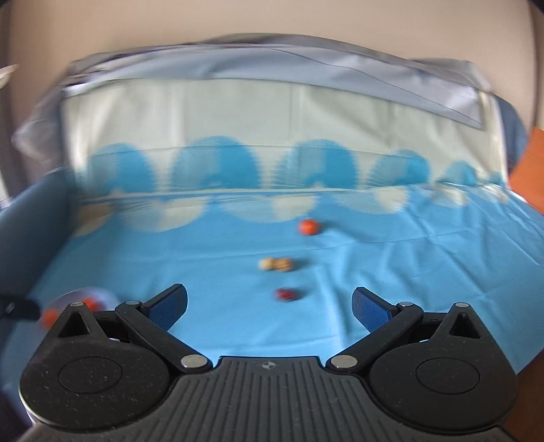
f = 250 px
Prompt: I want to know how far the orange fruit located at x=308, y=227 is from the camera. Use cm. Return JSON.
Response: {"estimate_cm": 54.2}

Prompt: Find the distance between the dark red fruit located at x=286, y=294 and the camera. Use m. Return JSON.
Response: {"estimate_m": 0.402}

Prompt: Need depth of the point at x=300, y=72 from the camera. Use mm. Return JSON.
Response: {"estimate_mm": 588}

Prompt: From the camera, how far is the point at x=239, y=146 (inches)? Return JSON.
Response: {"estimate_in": 25.9}

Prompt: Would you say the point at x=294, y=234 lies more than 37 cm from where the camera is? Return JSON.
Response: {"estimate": true}

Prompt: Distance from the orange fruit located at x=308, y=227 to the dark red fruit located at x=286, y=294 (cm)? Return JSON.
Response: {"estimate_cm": 18.6}

